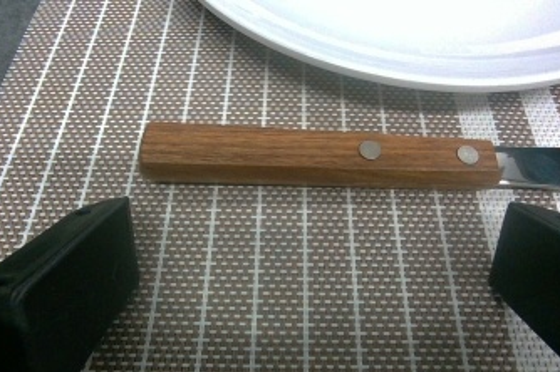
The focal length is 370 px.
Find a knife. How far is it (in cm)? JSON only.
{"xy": [212, 155], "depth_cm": 9.7}
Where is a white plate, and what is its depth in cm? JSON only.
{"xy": [438, 46], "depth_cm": 12.6}
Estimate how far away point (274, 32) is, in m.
0.11
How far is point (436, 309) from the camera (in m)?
0.09
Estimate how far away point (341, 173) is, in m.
0.10
